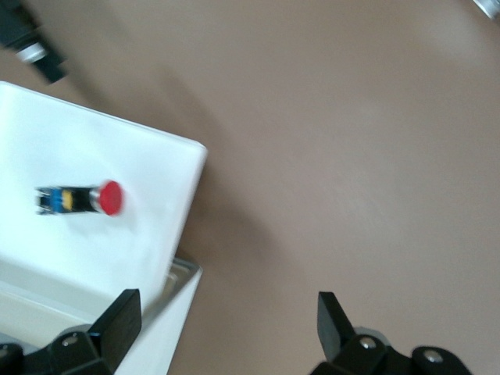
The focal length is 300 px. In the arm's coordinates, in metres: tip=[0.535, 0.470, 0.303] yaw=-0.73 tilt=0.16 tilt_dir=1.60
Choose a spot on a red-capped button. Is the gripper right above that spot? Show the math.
Red-capped button: pixel (110, 199)
Going straight down, the gripper lands at: (265, 227)
Error right in the image ≈ -0.154 m
Error up in the image ≈ 0.050 m
Image right, in the arm's axes = (cos(yaw), sin(yaw)) = (cos(-0.73), sin(-0.73)) = (0.745, -0.667)
Image up, in the arm's axes = (-sin(yaw), cos(yaw)) = (0.667, 0.745)
Move = error right * image right + error up * image up = -0.154 * (0.745, -0.667) + 0.050 * (0.667, 0.745) = (-0.081, 0.140) m
New position = tip + move = (0.535, 0.470) + (-0.081, 0.140) = (0.454, 0.610) m
Length of the move = sqrt((-0.081)^2 + 0.140^2) = 0.162 m
Lined up (within 0.02 m)? 0.162 >= 0.02, so no
